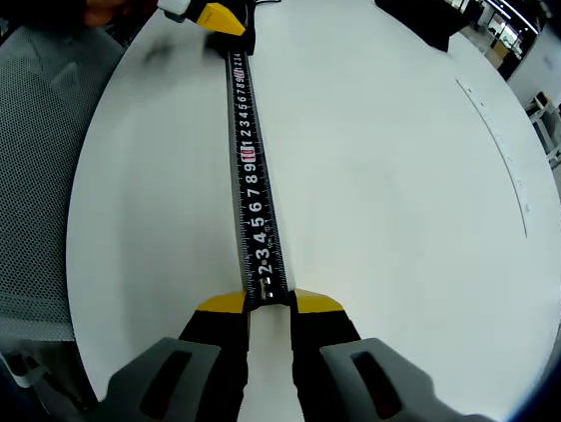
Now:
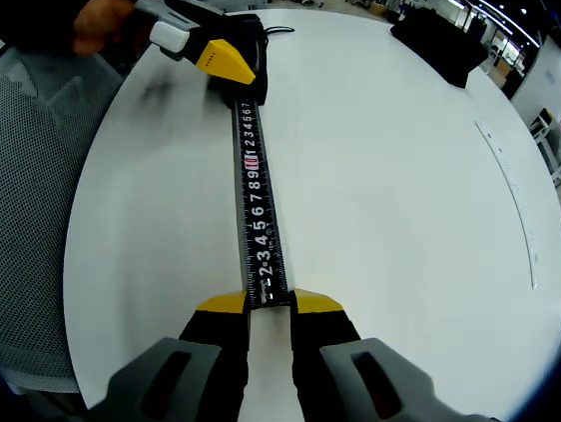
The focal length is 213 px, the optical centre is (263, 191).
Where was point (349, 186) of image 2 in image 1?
[328, 111]
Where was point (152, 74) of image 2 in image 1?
[153, 41]
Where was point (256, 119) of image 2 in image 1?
[246, 68]
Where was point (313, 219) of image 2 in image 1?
[297, 134]
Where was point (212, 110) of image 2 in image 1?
[208, 62]
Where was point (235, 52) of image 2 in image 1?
[228, 12]
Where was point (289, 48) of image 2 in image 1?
[279, 17]
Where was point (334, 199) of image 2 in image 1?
[315, 120]
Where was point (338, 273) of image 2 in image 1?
[321, 178]
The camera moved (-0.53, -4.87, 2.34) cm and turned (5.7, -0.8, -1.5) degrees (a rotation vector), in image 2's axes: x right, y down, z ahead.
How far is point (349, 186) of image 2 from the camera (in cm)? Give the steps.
Match in image 1: (328, 111)
Lens distortion: too large to triangulate
Depth ≈ 15.9 cm
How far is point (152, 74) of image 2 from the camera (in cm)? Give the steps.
Match in image 1: (153, 41)
Lens distortion: too large to triangulate
Depth ≈ 25.4 cm
